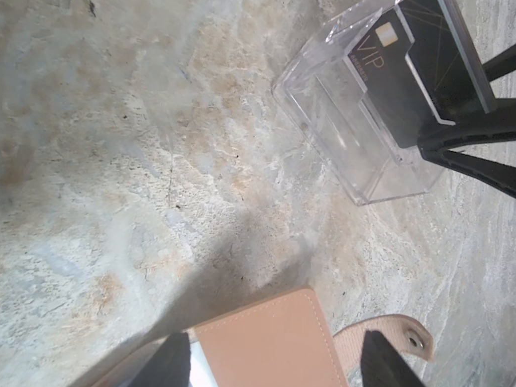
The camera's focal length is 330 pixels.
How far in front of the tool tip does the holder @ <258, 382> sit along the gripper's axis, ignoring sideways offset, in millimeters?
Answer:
About 38 mm, forward only.
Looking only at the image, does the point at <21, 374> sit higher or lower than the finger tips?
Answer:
The point at <21, 374> is lower in the image.
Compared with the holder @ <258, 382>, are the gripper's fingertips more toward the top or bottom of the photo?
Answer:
The gripper's fingertips are closer to the top edge than the holder @ <258, 382>.
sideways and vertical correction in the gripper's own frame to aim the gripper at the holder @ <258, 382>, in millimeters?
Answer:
Move 9 mm to the left and 83 mm down.
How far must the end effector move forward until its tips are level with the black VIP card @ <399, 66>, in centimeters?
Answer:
11.8 cm from the fingertips.
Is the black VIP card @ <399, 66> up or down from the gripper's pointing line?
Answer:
Move the gripper up.
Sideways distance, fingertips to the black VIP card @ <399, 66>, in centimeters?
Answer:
About 6.5 cm to the right, I think.
